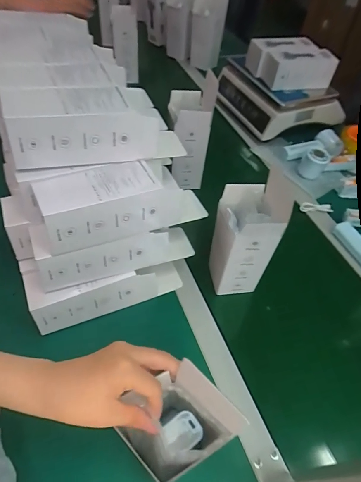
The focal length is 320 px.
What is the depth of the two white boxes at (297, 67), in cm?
87.9
